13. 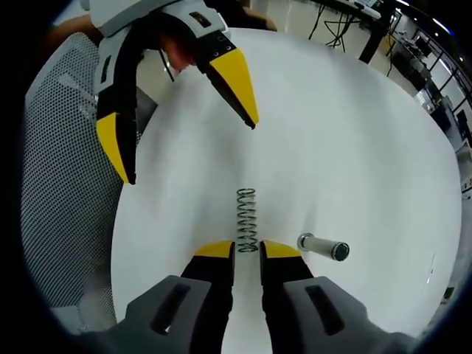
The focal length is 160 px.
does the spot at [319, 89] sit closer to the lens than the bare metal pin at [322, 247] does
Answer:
No
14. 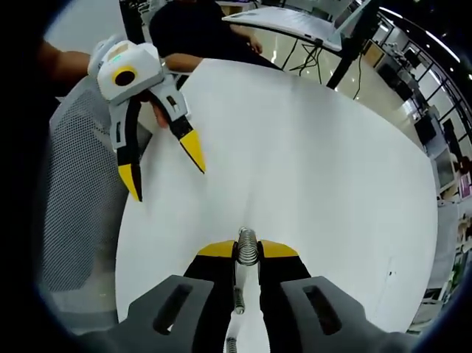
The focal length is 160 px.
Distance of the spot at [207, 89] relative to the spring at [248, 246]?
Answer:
318 mm
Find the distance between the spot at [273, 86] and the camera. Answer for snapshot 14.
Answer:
319 mm
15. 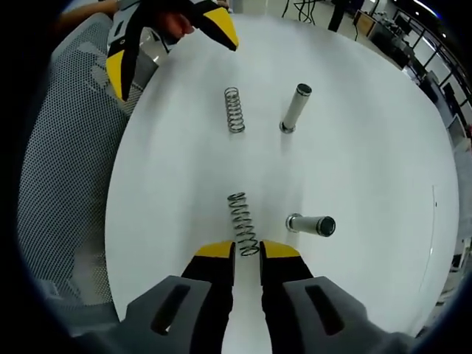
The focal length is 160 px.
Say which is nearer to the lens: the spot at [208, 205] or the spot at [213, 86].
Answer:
The spot at [208, 205]
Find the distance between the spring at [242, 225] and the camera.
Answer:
124 mm
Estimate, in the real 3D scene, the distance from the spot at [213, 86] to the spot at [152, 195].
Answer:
141 mm
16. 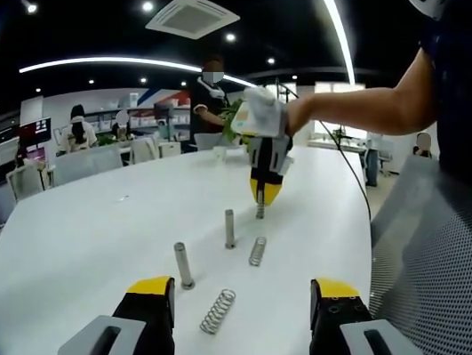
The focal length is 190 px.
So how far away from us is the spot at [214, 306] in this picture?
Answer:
156 mm
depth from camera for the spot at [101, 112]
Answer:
3654 mm
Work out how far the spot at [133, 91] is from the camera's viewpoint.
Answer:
4151 mm
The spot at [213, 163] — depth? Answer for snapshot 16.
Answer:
959 mm
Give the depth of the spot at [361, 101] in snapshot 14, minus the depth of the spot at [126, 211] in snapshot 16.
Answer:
1101 mm
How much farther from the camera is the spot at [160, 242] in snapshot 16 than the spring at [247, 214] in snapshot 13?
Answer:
144 mm
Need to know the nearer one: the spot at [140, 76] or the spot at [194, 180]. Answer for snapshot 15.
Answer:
The spot at [194, 180]
